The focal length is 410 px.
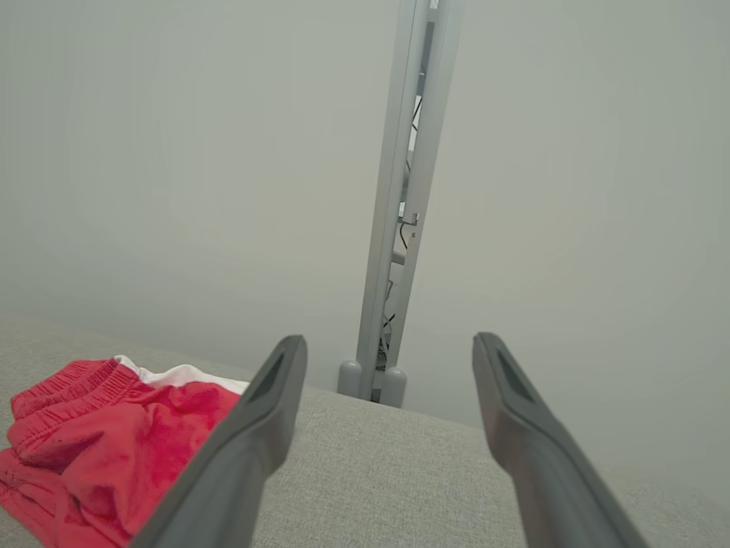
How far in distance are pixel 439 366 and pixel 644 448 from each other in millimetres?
340

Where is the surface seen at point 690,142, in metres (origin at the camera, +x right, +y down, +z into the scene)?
(0.414, -0.169, 0.512)

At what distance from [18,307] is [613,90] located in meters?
1.05

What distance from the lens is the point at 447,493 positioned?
0.29 m

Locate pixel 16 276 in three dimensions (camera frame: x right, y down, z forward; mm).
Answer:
(-651, 6, 789)

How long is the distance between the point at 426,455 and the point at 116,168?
0.67m

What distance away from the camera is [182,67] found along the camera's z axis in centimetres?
65.6

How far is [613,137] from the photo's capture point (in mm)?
537

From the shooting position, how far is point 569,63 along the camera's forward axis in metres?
0.54

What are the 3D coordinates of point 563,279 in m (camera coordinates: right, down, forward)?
(0.286, 0.007, 0.581)

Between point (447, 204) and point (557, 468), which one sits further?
point (447, 204)

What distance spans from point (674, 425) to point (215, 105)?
844mm

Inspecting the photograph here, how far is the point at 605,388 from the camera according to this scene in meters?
0.59

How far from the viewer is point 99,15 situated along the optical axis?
66.6cm

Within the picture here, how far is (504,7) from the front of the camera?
548mm

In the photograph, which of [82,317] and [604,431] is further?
[82,317]

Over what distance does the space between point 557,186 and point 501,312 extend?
194 millimetres

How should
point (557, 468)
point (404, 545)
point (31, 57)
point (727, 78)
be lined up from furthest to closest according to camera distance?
point (31, 57) → point (727, 78) → point (404, 545) → point (557, 468)

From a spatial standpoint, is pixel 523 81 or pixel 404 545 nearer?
pixel 404 545

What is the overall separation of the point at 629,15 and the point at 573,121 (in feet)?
0.44

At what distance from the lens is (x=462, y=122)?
591mm

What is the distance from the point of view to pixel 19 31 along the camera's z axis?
69.6 cm

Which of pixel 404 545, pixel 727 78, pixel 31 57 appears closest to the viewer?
pixel 404 545
